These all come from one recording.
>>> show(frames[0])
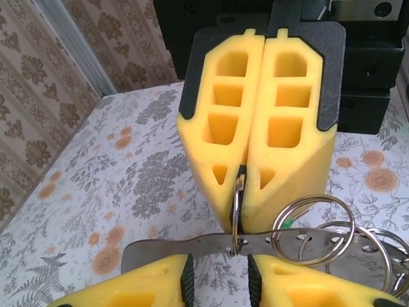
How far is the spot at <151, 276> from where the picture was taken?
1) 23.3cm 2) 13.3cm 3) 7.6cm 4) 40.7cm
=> 3
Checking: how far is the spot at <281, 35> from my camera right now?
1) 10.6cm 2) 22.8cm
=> 1
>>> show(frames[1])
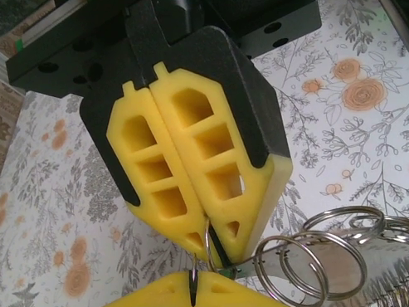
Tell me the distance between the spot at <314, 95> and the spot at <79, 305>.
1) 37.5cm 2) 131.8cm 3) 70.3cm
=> 1
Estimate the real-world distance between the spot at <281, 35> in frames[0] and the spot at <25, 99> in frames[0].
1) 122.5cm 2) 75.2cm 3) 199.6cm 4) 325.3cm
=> 2
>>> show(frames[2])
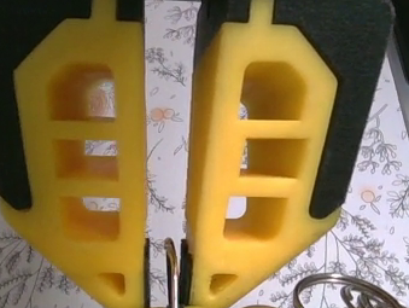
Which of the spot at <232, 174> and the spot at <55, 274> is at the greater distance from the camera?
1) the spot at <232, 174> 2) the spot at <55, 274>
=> 2
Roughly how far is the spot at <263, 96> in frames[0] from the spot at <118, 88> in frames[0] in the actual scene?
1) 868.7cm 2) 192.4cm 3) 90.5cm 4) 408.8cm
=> 3
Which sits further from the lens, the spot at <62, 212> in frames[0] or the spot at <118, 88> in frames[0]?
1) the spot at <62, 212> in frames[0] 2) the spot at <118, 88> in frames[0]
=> 2
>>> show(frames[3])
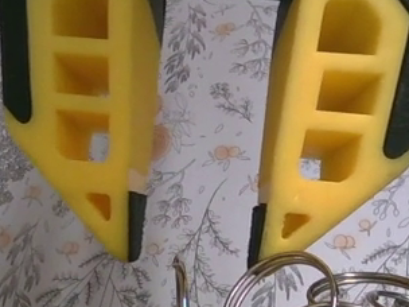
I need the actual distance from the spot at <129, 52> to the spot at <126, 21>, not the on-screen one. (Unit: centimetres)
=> 0.6cm
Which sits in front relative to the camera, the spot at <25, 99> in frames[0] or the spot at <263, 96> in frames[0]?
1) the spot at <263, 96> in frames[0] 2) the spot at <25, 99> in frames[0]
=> 1
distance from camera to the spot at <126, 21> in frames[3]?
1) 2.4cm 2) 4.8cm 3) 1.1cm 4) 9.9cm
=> 4
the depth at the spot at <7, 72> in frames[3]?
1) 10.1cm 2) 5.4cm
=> 1
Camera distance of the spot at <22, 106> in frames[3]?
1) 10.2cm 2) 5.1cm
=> 1
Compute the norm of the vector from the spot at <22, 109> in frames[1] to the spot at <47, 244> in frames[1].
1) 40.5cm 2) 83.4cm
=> 1
